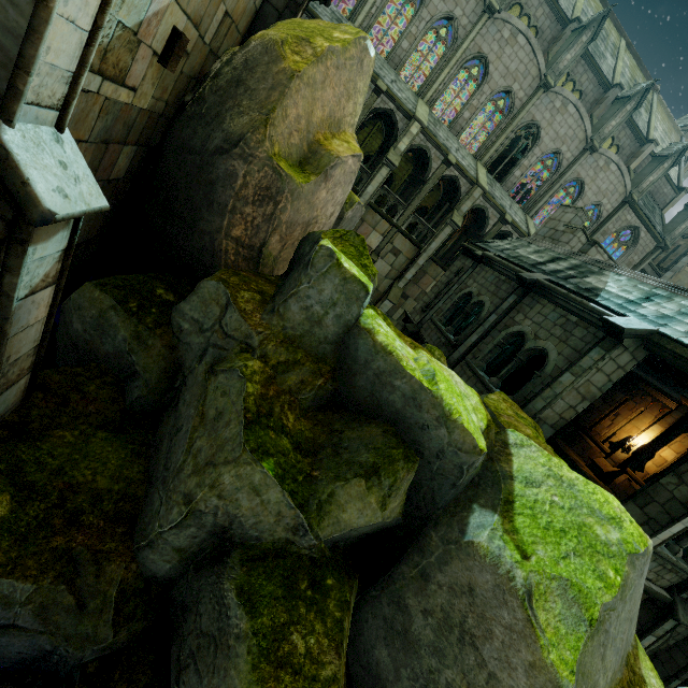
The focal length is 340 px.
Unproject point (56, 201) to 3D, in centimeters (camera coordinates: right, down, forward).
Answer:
(-200, -99, 239)

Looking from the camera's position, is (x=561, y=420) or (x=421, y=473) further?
(x=561, y=420)

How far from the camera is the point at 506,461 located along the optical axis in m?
4.72

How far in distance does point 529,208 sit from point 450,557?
100 ft

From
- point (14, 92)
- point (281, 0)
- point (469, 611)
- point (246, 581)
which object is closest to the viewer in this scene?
point (14, 92)

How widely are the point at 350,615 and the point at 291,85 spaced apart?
681 centimetres

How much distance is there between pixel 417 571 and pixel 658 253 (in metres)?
39.0

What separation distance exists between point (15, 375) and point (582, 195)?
115 feet

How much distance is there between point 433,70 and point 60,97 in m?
27.4

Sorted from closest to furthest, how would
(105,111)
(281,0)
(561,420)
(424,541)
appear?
(424,541) → (105,111) → (281,0) → (561,420)

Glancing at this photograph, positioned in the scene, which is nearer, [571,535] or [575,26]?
[571,535]

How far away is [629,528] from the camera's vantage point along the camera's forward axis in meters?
4.14

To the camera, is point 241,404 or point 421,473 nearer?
point 241,404

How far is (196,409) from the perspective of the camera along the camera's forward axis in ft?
12.5

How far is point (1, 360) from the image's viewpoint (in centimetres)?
284

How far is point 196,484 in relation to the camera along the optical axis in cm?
325

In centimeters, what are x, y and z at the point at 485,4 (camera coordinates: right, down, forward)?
(881, -2114, 2144)

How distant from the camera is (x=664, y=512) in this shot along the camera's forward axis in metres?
7.61

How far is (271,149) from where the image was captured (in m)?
5.05

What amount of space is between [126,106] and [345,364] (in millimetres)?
4720

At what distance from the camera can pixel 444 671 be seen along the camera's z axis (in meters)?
3.13

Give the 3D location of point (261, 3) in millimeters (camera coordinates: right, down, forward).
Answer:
(-1692, -7001, 7078)

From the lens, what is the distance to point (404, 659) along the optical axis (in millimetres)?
3297
